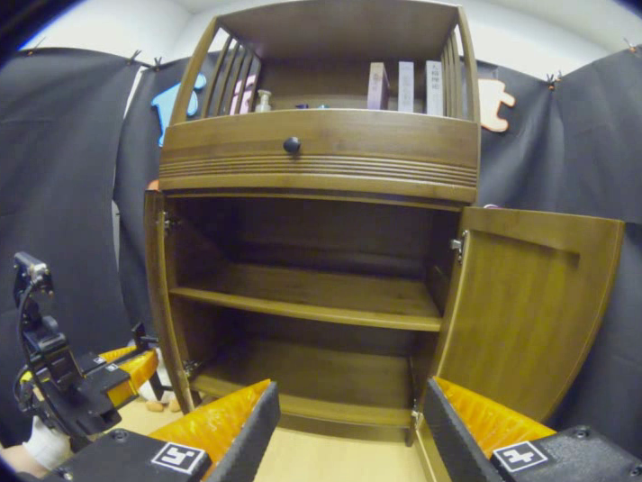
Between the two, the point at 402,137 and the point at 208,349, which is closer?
the point at 402,137

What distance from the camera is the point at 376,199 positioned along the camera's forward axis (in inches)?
16.63

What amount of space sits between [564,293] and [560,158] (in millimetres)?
1070

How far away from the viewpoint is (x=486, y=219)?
31.1 cm

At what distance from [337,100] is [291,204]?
39.2 cm

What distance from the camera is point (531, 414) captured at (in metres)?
0.146

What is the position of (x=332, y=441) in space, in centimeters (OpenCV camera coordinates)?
(1.4, 52.4, 51.5)

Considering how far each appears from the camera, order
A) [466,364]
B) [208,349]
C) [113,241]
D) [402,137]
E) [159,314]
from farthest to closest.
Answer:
[113,241] > [208,349] > [159,314] > [402,137] > [466,364]

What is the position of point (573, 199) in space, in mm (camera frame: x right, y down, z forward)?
(896, -211, 735)

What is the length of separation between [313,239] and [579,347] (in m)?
0.738

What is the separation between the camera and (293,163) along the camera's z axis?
1.431ft

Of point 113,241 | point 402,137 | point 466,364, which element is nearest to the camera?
point 466,364

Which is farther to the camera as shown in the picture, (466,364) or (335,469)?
(335,469)

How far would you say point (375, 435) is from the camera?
0.533 meters

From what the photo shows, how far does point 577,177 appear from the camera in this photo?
0.701 metres

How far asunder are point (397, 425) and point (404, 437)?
0.332 feet

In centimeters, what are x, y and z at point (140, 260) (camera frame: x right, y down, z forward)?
(-77.1, 6.9, 104.5)

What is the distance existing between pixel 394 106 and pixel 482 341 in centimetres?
71.9

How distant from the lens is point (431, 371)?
43.9cm

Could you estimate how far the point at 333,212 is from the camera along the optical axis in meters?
0.810

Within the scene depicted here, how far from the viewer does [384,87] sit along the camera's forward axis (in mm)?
667

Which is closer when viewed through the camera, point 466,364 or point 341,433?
point 466,364

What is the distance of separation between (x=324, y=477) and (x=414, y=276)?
62.5cm
